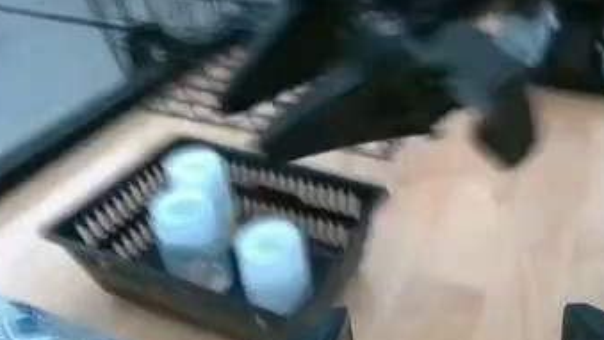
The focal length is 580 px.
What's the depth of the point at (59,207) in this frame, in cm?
44 cm from the camera.
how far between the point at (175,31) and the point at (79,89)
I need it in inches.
roughly 85 in
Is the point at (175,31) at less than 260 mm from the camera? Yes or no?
No.
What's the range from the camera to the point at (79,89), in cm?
I'd estimate 263 cm.
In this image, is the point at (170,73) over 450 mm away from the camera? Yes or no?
Yes.
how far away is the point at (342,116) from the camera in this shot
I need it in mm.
About 237 mm.
